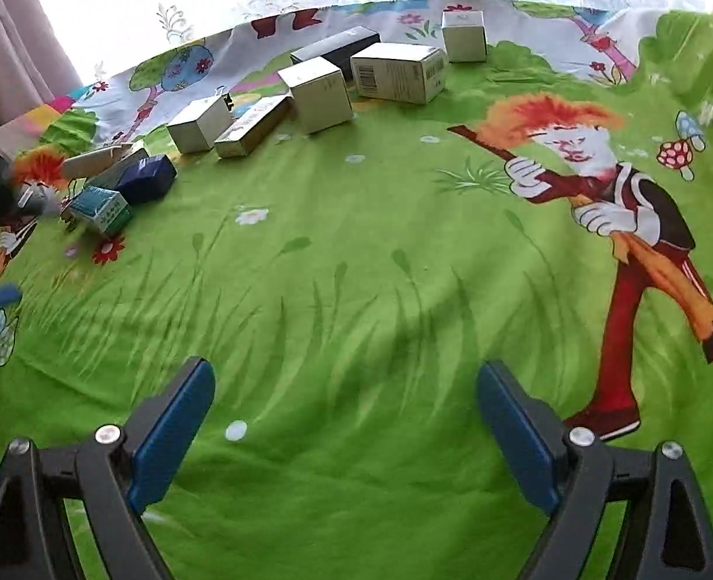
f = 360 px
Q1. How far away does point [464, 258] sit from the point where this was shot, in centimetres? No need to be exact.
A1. approximately 16 cm

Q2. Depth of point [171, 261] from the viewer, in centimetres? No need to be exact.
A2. approximately 20 cm

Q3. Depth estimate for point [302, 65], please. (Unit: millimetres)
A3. approximately 255 mm

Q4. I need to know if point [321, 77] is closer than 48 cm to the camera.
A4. yes

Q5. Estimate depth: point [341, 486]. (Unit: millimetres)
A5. approximately 108 mm

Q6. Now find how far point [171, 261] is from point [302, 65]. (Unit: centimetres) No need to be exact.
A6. approximately 19 cm

